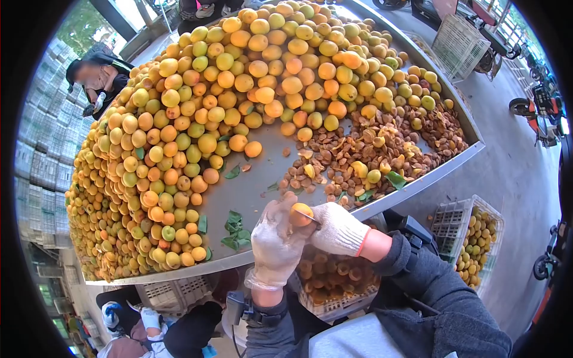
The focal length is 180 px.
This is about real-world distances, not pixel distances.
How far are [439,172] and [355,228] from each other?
0.295m

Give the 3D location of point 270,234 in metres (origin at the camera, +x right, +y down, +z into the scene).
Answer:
(-0.033, 0.073, 0.239)

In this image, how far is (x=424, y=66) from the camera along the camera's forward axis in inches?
17.43

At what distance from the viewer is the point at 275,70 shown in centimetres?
38.3

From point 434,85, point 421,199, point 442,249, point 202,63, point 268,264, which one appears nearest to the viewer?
point 268,264

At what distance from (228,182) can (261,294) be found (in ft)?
0.991

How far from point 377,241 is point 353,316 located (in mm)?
416

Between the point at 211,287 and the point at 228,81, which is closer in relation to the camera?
the point at 228,81

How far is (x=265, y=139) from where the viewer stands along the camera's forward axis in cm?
47.5

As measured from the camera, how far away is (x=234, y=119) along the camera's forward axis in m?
0.424

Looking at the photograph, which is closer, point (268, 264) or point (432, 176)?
point (268, 264)

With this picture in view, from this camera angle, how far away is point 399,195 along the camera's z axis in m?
0.354

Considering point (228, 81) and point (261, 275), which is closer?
point (261, 275)

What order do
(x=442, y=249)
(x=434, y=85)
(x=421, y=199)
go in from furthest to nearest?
(x=421, y=199)
(x=442, y=249)
(x=434, y=85)

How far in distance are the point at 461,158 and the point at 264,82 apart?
57.0 cm

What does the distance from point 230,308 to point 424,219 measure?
932 millimetres

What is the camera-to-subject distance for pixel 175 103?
0.329 metres

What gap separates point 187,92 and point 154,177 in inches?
8.62

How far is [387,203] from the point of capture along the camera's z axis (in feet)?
1.169

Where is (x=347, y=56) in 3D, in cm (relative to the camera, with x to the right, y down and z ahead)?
(12.7, -30.1, 35.6)

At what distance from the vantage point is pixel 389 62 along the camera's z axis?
1.380 feet

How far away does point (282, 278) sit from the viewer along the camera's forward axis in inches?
9.42

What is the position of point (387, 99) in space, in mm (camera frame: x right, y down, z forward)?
(240, -211, 399)
